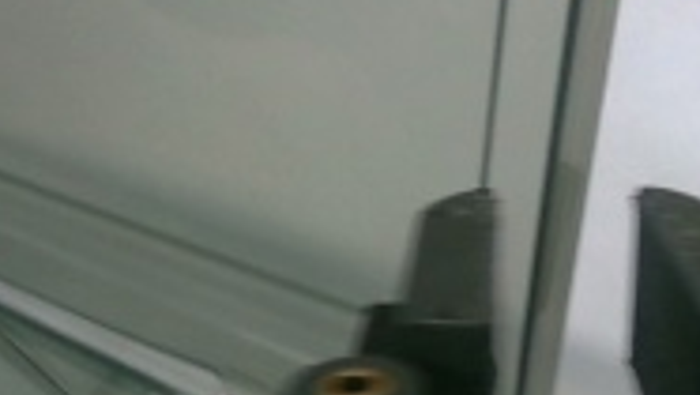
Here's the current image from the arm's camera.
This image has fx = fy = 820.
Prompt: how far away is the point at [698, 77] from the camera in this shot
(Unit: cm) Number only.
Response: 20

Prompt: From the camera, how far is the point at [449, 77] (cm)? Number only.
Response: 23

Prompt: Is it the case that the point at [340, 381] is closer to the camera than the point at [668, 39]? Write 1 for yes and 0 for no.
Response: 1

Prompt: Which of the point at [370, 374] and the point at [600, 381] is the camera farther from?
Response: point at [600, 381]

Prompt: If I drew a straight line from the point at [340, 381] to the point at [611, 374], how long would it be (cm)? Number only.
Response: 9

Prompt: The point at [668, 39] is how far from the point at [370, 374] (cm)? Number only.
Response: 17

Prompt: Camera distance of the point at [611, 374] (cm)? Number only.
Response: 15

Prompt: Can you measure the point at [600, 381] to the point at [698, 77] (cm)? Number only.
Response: 9

